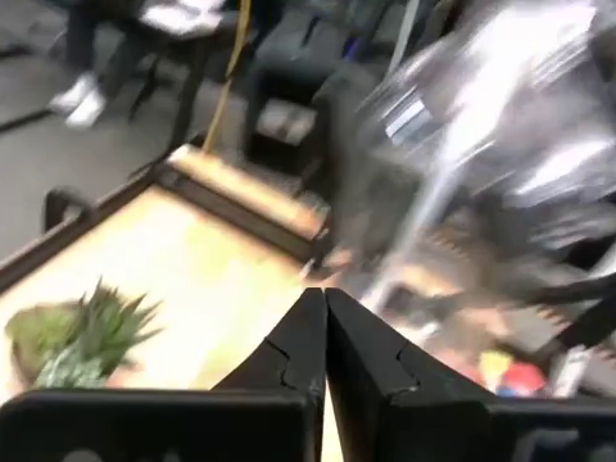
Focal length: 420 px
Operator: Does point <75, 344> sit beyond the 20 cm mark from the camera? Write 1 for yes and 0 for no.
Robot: 1
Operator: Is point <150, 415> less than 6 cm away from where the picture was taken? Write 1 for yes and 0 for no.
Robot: 1
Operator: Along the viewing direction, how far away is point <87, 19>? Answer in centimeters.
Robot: 221.0
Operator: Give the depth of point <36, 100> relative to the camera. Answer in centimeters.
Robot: 237.0
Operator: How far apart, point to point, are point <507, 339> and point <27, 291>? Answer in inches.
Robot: 27.8
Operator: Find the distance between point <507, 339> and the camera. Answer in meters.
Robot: 0.702
